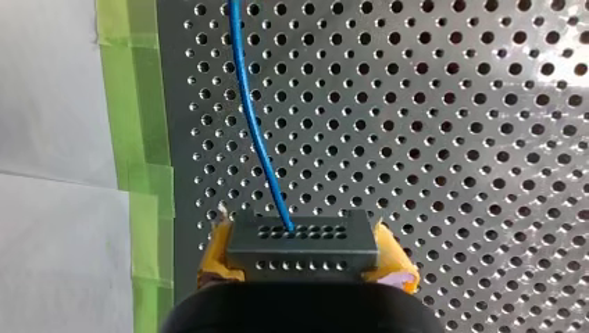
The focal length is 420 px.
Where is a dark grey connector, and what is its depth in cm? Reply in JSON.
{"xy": [303, 239], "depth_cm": 11.3}
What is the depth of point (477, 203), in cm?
30.9
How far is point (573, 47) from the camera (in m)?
0.271
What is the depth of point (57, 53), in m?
0.339
